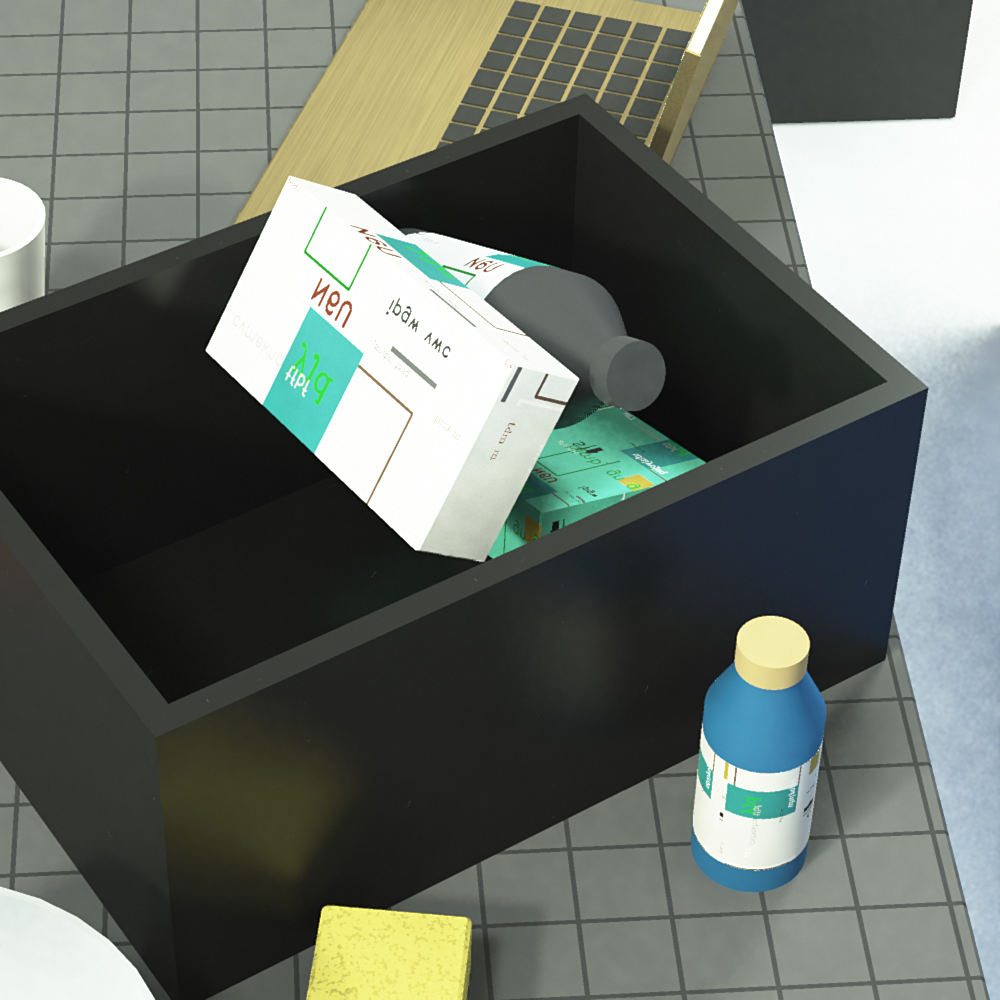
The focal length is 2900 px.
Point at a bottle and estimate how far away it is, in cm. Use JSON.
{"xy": [759, 761], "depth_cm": 121.1}
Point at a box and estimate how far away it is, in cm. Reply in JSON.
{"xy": [390, 370], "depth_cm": 123.3}
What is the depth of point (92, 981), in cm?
111.9
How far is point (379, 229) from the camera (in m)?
1.28
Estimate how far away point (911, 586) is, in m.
2.28
